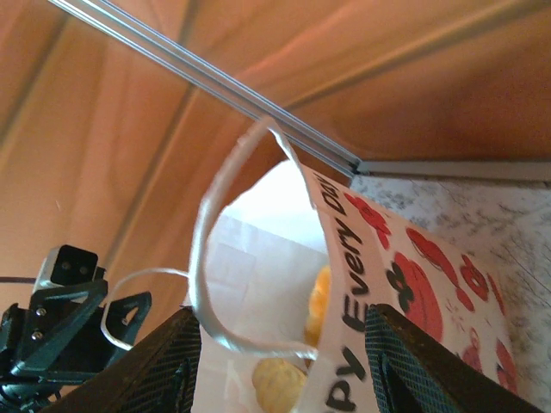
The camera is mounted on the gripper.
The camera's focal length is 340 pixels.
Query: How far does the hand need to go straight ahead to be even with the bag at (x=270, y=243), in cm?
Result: The bag: 19.1 centimeters.
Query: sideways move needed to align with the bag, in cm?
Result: That's 0.8 centimeters left.
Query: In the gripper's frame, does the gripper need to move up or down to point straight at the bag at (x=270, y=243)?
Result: You'd move down.
